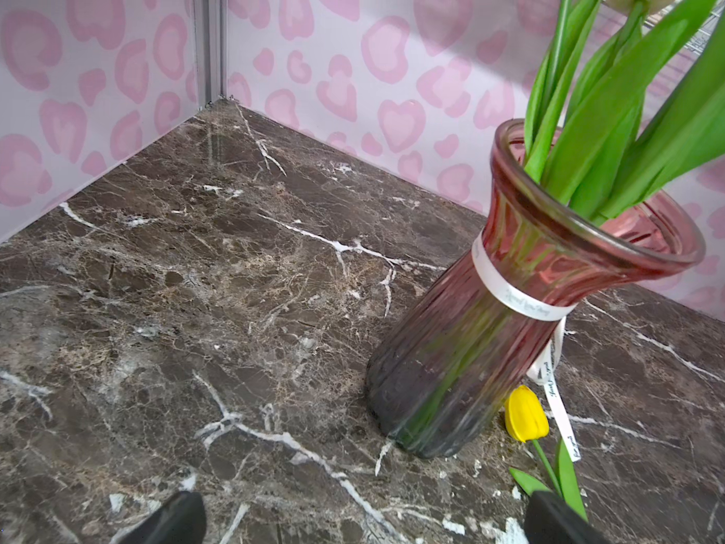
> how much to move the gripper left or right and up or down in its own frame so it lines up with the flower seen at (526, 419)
142mm right / 128mm down.
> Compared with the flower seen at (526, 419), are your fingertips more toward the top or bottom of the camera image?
Bottom.
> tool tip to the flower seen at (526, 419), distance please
255mm.
